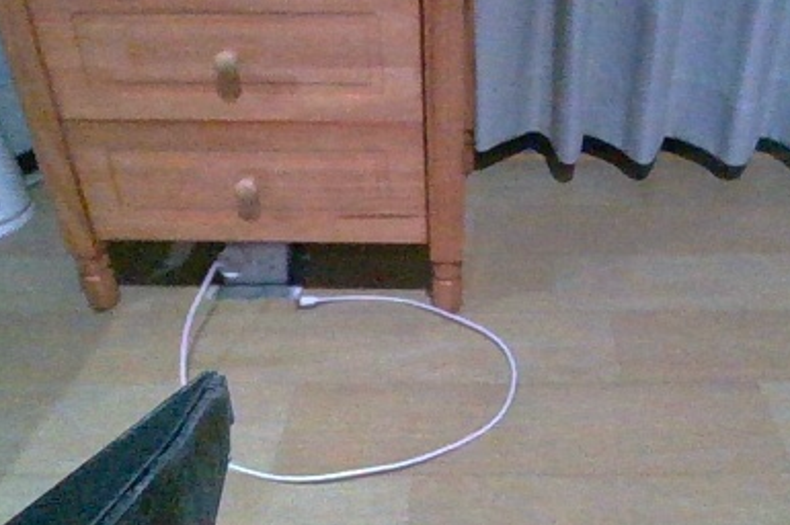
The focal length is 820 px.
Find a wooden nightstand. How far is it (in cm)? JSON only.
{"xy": [237, 27], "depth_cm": 81.1}
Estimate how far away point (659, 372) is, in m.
0.92
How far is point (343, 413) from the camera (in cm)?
85.5
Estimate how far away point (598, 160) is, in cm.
133.3
